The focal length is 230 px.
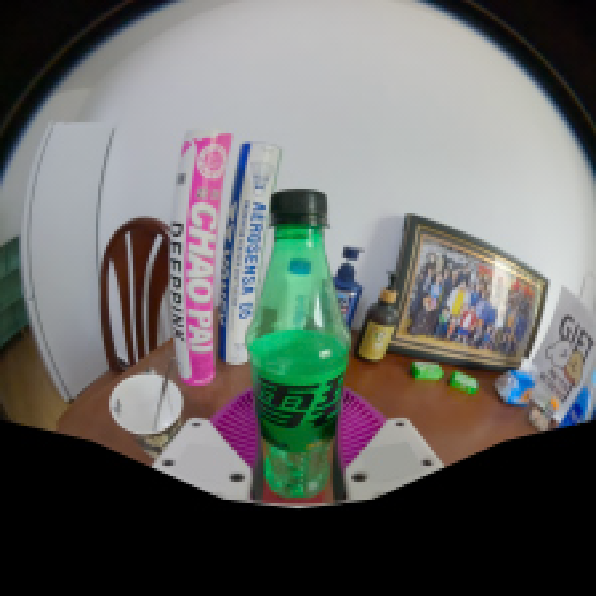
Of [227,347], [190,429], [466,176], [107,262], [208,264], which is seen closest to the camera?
[190,429]

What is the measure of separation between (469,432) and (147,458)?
1.822 ft

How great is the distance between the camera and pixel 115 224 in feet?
2.379

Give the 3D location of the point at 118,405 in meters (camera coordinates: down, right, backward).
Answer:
(0.125, -0.208, -0.181)

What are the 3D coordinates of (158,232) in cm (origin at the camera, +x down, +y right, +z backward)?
(-18.9, -41.1, -57.4)

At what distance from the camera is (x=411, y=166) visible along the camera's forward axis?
0.488m

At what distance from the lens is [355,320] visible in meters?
0.648

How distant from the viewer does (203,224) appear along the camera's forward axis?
0.862 ft

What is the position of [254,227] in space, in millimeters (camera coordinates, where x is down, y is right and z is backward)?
(-106, -68, -340)

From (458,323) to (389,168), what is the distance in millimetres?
450

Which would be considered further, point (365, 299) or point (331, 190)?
point (365, 299)

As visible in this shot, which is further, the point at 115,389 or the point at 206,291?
the point at 206,291

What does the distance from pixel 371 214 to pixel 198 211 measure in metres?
0.448

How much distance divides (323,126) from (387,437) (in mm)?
664

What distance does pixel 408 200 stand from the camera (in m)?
0.522

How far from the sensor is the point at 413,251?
1.662ft

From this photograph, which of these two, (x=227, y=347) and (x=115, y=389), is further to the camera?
(x=227, y=347)

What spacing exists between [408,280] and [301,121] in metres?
0.511

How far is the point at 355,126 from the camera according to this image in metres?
0.480

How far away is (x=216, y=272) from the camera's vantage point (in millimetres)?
652

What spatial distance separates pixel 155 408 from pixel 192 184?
0.282m

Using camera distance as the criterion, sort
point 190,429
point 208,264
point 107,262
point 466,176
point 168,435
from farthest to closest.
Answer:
point 107,262, point 466,176, point 208,264, point 168,435, point 190,429

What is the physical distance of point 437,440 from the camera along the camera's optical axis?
0.973 feet
